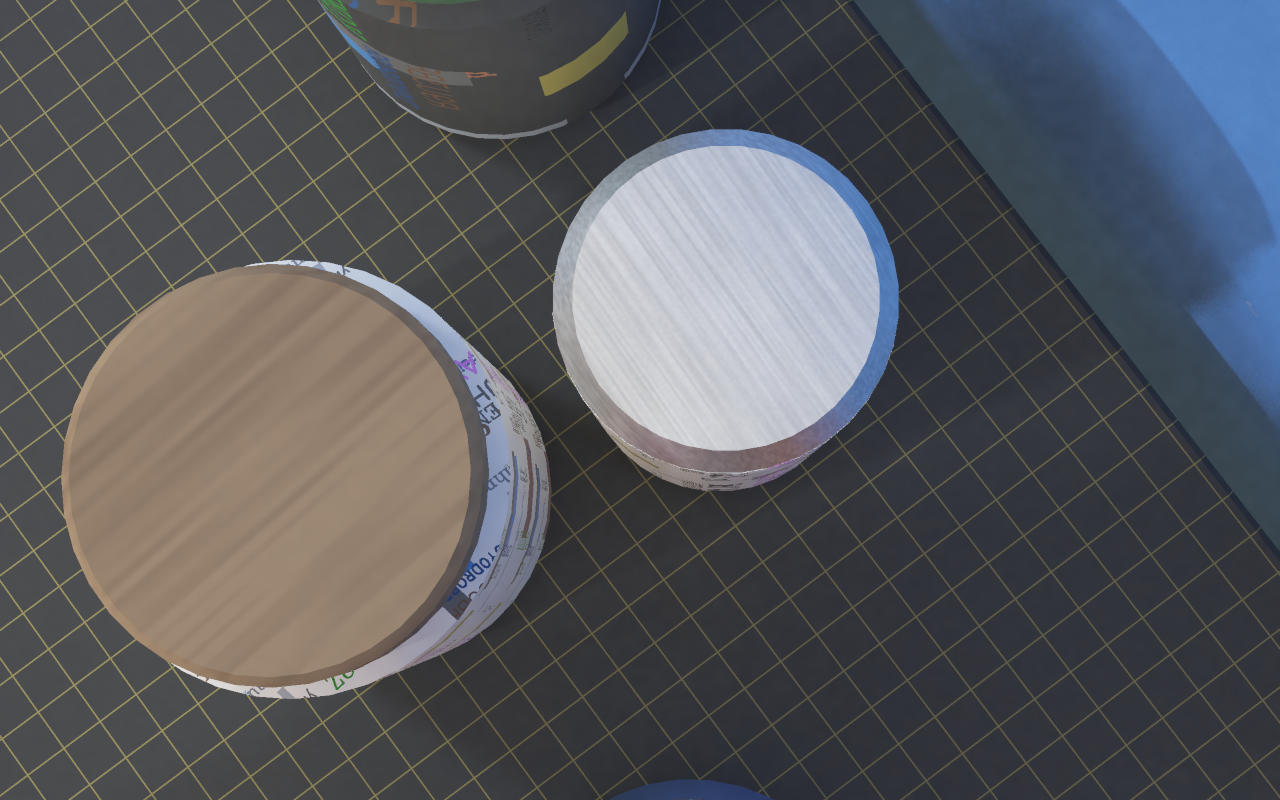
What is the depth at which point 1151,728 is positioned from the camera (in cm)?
48.7

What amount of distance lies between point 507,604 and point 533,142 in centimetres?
11.7

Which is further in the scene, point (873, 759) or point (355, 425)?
point (873, 759)

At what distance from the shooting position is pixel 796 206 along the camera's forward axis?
1.234ft

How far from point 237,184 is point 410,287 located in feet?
0.17

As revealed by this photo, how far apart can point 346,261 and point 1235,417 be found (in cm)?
23.7

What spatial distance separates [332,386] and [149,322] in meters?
0.04

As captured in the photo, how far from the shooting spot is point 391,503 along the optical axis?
0.36 meters

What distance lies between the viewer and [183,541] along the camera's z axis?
0.36m

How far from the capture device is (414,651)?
37.7 centimetres

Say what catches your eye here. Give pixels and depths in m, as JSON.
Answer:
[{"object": "jar", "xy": [301, 481], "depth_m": 0.361}]

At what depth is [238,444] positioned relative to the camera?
361 mm

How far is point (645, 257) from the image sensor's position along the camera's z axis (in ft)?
1.23

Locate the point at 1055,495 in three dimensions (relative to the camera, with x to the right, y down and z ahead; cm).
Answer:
(10.3, 2.4, 49.2)

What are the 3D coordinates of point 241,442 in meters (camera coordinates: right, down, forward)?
(-0.072, 0.008, 0.361)

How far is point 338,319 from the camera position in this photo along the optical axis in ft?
1.19

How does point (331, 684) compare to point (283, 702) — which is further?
point (283, 702)

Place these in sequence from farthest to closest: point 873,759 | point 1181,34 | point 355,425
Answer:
point 873,759
point 1181,34
point 355,425
